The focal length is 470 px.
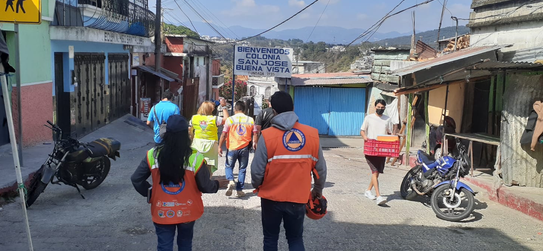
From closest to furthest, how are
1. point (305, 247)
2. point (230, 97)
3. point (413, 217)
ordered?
point (305, 247), point (413, 217), point (230, 97)

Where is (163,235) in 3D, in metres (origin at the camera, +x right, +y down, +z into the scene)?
(-0.89, 0.90, 3.91)

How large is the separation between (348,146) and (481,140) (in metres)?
8.71

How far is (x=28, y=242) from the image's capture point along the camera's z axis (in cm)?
426

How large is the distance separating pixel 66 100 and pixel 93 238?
8171 millimetres

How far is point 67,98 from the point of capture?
12497 mm

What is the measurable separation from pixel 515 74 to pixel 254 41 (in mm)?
58992

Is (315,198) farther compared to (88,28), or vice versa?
(88,28)

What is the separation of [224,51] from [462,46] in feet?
202

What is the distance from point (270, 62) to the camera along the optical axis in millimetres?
15748

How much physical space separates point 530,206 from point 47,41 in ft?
34.6

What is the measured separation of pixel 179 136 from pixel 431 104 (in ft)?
36.3

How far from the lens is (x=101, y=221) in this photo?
604 cm

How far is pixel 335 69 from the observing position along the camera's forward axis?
43.2 meters

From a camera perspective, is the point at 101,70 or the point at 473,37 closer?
the point at 473,37

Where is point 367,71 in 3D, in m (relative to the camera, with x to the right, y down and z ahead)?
(4.64, -2.62, 22.82)

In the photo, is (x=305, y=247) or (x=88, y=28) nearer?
(x=305, y=247)

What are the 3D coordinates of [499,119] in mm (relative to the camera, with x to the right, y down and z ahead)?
(4747, -128, 9782)

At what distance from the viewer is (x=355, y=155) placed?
49.0 ft

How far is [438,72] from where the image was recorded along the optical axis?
31.2 feet

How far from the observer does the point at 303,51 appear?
7262 cm

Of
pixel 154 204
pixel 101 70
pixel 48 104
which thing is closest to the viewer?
pixel 154 204

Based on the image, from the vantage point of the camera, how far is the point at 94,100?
47.9ft
